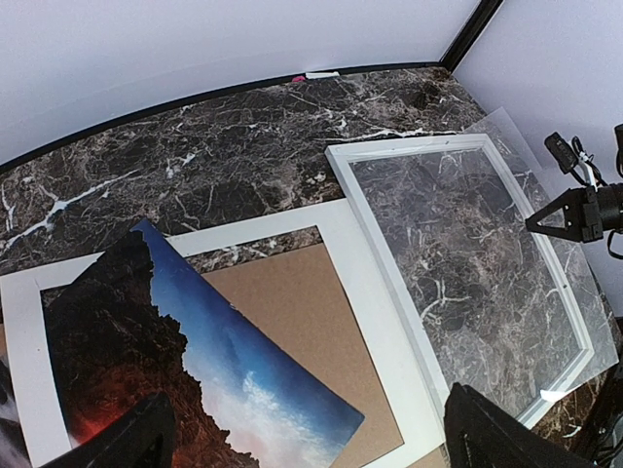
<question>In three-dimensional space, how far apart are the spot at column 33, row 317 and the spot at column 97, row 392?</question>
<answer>0.099 m</answer>
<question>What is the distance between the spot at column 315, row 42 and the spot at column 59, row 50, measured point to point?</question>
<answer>0.365 m</answer>
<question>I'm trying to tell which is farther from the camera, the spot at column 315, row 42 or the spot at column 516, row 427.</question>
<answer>The spot at column 315, row 42</answer>
